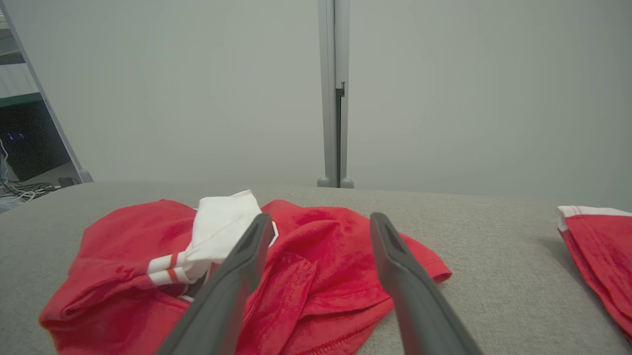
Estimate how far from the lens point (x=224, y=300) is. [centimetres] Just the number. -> 6.5
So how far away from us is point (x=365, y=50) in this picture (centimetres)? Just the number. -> 54.4
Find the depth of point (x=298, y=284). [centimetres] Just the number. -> 17.5
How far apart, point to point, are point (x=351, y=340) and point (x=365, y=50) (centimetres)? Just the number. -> 58.1
